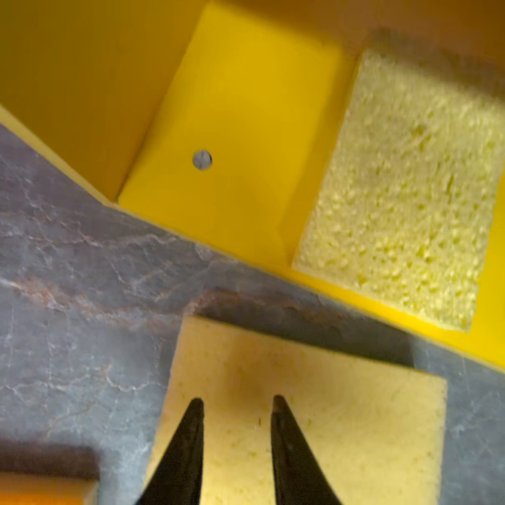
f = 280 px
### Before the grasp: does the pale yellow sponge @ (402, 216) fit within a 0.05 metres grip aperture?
no

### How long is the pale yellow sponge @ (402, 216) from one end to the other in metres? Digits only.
0.12

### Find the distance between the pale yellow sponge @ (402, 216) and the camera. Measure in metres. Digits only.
0.12

